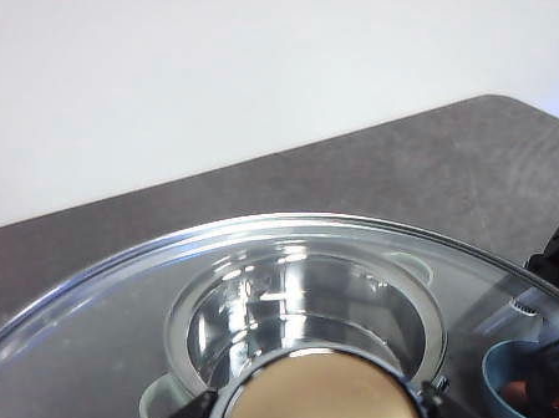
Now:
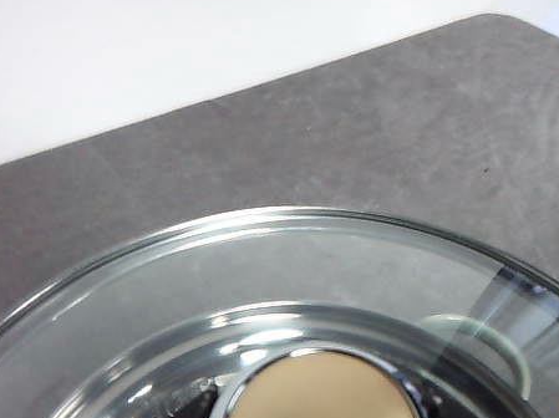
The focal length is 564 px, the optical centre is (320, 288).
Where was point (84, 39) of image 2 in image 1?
[199, 110]
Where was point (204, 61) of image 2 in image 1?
[274, 126]
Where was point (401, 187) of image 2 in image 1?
[402, 206]
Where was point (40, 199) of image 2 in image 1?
[165, 208]
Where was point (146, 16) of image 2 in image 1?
[238, 97]
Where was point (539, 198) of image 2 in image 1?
[500, 215]
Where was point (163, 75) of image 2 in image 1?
[246, 134]
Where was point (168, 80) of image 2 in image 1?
[249, 137]
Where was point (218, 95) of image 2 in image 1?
[282, 149]
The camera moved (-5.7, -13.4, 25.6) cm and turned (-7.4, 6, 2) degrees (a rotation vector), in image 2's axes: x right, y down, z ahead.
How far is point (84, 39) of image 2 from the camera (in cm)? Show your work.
Same point in image 1: (199, 110)
Lens distortion: small
With the camera's turn undone = (199, 110) rotated by (7.4, -6, -2) degrees = (119, 25)
Shift in x = 119 - 84 = 35 px
Pixels from centre = 119 - 320 = -201 px
Depth = (focal length × move right - pixels from centre × move ahead) / shift = (564 × (-5.7) - (-201) × 25.6) / 35 = (-3214.8 - (-5145.6)) / 35 = 1930.8 / 35 = 55.2 cm
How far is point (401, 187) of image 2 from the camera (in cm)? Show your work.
Same point in image 1: (402, 206)
Lens distortion: small
With the camera's turn undone = (402, 206) rotated by (7.4, -6, -2) degrees = (340, 129)
Shift in x = 340 - 401 = -61 px
Pixels from centre = 340 - 320 = 20 px
Depth = (focal length × move right - pixels from centre × move ahead) / shift = (564 × (-5.7) - 20 × 25.6) / (-61) = (-3214.8 - 512) / (-61) = -3726.8 / (-61) = 61.1 cm
